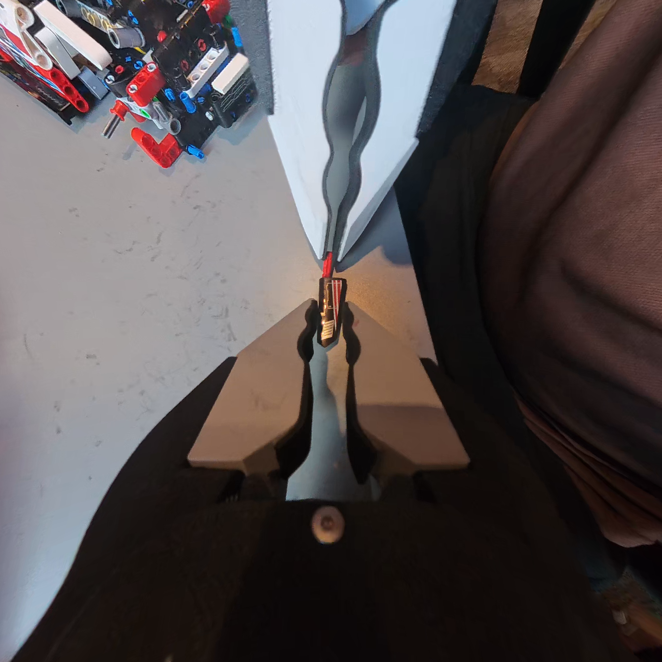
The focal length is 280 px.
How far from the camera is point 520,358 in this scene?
0.657 ft

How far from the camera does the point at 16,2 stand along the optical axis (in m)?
0.141

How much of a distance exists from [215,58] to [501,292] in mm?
236

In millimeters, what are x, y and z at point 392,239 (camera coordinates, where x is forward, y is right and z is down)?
(160, 36, -53)

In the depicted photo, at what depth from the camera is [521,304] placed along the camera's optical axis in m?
0.188

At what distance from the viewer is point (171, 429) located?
0.071 meters

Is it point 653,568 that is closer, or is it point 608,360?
point 608,360

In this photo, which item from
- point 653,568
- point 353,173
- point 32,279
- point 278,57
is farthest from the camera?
point 653,568

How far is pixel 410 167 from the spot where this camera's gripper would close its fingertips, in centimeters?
18.5

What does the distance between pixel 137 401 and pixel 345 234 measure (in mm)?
145

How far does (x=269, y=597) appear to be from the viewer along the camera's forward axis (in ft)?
0.137

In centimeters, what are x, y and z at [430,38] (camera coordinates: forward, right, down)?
(9.8, 3.5, -10.3)

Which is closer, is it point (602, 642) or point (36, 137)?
point (602, 642)

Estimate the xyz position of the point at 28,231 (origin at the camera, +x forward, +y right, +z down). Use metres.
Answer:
(0.176, -0.192, -0.063)

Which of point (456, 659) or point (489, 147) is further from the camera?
point (489, 147)

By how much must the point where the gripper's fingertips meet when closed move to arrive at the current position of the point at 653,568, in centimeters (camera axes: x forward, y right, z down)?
(8.4, 27.4, 21.7)

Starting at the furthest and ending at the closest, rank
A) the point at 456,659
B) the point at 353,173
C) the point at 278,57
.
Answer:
the point at 353,173, the point at 278,57, the point at 456,659

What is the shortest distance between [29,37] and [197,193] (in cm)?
10.9

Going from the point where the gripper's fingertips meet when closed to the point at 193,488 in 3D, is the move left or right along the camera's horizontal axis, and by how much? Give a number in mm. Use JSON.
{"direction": "left", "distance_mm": 29}

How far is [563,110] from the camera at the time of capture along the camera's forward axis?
17.5 cm

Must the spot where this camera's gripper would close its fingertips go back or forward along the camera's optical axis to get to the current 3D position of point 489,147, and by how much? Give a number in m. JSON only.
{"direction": "forward", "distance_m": 0.100}

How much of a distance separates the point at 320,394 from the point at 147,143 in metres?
0.174

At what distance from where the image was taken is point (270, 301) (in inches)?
6.26

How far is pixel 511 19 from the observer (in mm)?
979

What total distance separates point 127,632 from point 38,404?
0.181 meters

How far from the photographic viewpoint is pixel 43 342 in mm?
163

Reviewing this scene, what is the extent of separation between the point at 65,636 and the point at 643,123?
245mm
